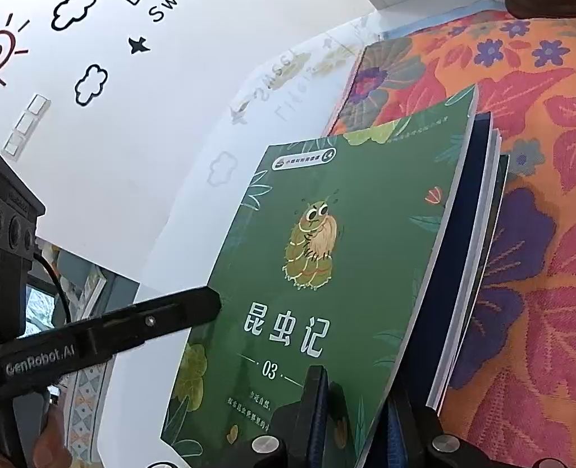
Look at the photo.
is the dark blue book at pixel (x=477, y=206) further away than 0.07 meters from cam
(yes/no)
yes
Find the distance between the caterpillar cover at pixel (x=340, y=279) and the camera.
about 14.1 centimeters
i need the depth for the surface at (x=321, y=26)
about 186.6 centimeters
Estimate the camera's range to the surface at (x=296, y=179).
about 21.3 centimeters
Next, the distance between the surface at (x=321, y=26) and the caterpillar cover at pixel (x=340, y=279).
about 218.0 centimeters
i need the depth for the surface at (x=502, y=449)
about 9.6 centimeters
